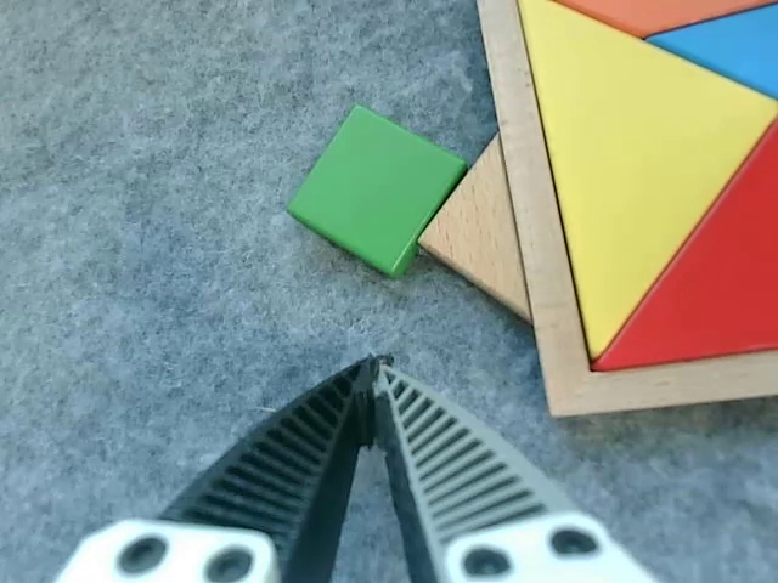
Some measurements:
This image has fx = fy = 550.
<question>Going to the plain wooden triangle located at column 471, row 233 after the blue triangle located at column 736, row 45, would the gripper head right or left?</question>
<answer>left</answer>
<question>If you index the photo as a matrix with rows counted from the top, does the blue triangle located at column 736, row 45 sit in an earlier row than the green square?</question>
<answer>yes</answer>
<question>When the plain wooden triangle located at column 471, row 233 is pulled away from the blue triangle located at column 736, row 45, which side of the plain wooden triangle located at column 471, row 233 goes last, right or left?</question>
<answer>right</answer>
